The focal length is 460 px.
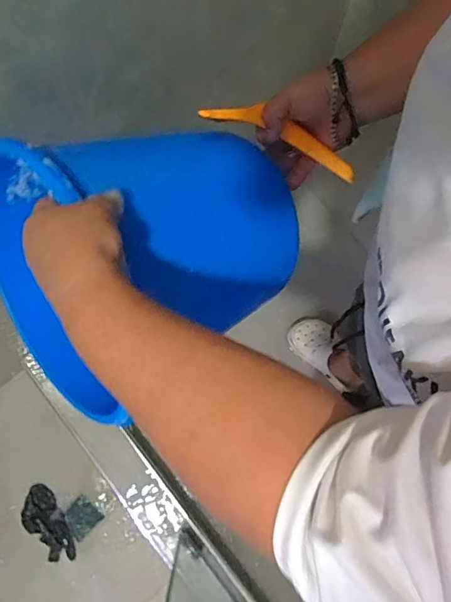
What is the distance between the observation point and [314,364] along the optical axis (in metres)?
1.122

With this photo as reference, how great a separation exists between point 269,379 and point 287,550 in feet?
0.249

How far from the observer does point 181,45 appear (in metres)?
0.556

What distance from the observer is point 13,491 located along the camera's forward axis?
1075mm

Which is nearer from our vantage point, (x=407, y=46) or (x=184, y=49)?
(x=407, y=46)

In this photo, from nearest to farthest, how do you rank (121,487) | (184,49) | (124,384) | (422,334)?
(422,334)
(124,384)
(184,49)
(121,487)

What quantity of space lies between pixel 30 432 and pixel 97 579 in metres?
0.368

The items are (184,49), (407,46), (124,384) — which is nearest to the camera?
(124,384)

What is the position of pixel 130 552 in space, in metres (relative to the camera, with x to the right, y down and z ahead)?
(-0.219, 0.579, 1.054)

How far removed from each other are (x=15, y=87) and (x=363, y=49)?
327 millimetres

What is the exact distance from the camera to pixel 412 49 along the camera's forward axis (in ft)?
1.268

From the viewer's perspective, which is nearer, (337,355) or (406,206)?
(406,206)

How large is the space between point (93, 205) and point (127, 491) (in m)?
0.878

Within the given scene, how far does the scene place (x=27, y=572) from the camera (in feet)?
3.327

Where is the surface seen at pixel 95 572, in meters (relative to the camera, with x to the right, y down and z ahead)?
(-0.293, 0.609, 1.028)

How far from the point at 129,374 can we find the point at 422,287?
0.146 m

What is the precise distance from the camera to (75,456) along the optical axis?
1132mm

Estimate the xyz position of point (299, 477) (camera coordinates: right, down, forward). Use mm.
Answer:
(32, 76, 197)

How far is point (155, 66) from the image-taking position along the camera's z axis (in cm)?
54.1

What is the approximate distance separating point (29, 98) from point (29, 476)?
0.926 m

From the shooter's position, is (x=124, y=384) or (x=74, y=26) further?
(x=74, y=26)

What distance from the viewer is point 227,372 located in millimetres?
231

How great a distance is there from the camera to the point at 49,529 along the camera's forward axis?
3.366ft
